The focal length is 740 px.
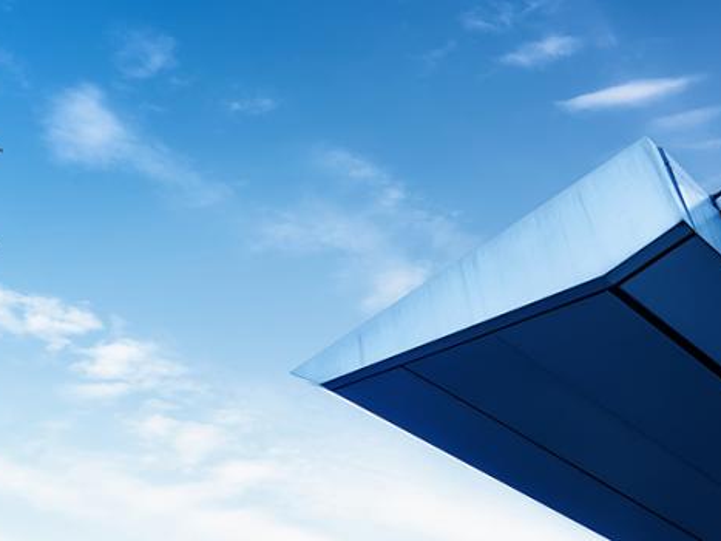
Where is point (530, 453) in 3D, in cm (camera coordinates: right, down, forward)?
(174, 194, 815)

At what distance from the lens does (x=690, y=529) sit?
31.7 ft

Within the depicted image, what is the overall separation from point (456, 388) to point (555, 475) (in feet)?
7.28

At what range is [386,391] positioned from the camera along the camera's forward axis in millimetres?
7474

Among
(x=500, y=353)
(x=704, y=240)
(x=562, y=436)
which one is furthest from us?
(x=562, y=436)

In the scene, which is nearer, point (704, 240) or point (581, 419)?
point (704, 240)

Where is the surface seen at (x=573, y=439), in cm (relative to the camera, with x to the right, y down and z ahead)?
(208, 170, 779)

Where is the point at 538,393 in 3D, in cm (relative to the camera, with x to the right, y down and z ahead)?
(158, 113, 707)

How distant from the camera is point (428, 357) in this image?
677 centimetres

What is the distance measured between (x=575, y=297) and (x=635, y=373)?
1.35m

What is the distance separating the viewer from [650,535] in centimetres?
1008

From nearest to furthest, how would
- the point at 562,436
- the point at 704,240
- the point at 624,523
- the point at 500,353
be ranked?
1. the point at 704,240
2. the point at 500,353
3. the point at 562,436
4. the point at 624,523

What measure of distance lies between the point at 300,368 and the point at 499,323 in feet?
7.99

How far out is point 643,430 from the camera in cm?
753

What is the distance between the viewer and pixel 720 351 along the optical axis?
6.35m

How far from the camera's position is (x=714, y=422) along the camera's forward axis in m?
7.33

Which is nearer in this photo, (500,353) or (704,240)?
(704,240)

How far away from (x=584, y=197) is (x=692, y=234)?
3.60ft

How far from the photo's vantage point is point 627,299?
19.0 ft

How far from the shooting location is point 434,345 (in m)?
6.56

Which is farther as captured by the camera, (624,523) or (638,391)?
(624,523)

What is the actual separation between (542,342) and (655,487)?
131 inches

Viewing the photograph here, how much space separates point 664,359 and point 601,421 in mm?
1179
